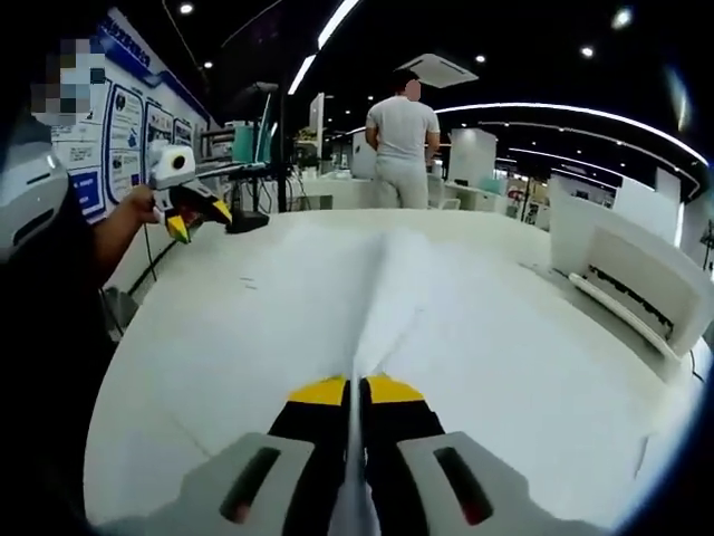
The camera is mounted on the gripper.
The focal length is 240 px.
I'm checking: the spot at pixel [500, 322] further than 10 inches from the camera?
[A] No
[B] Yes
[A]
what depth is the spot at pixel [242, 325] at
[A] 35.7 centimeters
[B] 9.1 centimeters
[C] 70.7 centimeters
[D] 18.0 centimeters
[D]
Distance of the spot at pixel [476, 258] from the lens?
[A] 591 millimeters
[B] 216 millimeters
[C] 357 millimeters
[C]
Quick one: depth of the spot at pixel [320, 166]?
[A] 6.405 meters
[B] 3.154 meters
[B]
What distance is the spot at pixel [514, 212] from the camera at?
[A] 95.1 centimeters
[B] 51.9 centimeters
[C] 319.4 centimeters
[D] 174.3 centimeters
[C]
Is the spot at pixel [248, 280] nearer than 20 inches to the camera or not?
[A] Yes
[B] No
[A]
